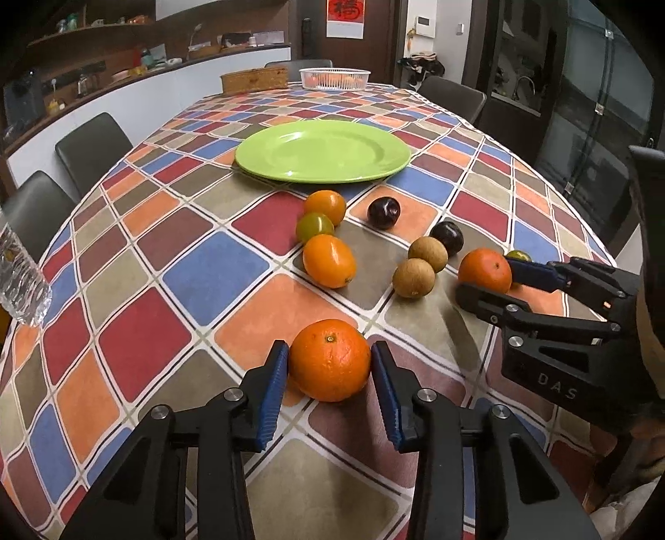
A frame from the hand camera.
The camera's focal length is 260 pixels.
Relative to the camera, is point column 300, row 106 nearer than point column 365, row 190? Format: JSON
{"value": false}

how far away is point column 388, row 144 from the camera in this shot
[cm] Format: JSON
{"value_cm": 30.4}

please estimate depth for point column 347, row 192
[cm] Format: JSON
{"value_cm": 24.5}

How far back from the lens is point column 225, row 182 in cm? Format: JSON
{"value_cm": 26.4}

